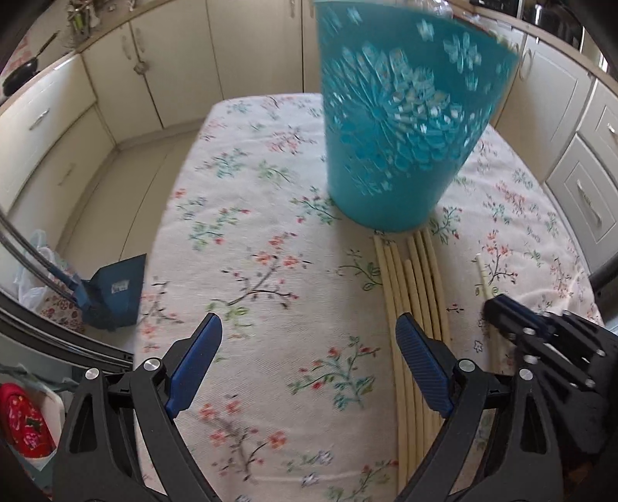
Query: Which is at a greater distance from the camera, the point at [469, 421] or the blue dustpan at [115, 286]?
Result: The blue dustpan at [115, 286]
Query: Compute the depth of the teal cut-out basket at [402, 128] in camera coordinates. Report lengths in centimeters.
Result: 9.8 centimeters
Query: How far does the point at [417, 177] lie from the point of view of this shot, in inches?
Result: 4.9 inches
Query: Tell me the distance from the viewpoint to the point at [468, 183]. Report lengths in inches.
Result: 8.4 inches
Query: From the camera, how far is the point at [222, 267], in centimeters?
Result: 16.2 centimeters
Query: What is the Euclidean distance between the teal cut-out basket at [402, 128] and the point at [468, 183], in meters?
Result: 0.179 meters
